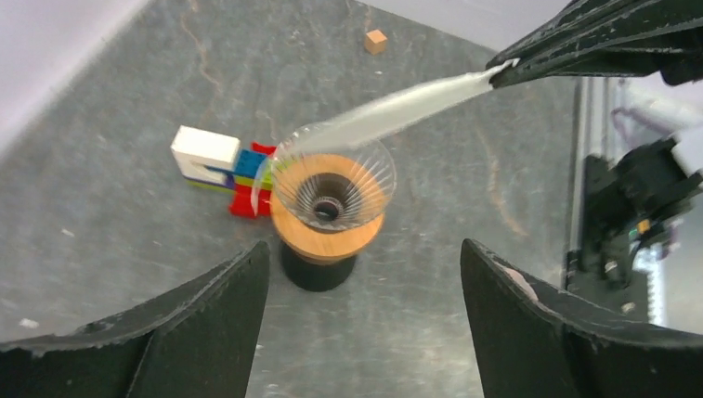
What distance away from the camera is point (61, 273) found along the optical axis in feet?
1.43

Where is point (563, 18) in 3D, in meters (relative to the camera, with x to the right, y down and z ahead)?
(0.077, -0.066, 0.142)

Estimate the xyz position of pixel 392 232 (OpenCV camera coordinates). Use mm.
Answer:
(52, 42, 508)

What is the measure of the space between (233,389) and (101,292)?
401 millimetres

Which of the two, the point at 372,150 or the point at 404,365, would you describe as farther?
the point at 404,365

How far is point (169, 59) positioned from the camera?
1.935 feet

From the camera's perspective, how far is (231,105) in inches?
22.33

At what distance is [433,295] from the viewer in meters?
0.48

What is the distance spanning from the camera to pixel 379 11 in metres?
0.70

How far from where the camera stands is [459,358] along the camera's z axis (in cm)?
44.7

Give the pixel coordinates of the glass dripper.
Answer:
(332, 184)

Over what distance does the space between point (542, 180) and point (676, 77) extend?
432mm

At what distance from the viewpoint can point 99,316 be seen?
422mm

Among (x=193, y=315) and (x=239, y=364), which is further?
(x=239, y=364)

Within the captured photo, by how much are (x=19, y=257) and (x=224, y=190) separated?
219 mm

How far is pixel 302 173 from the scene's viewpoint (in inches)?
13.94

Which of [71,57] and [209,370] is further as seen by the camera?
[71,57]

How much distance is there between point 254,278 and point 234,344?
25 mm
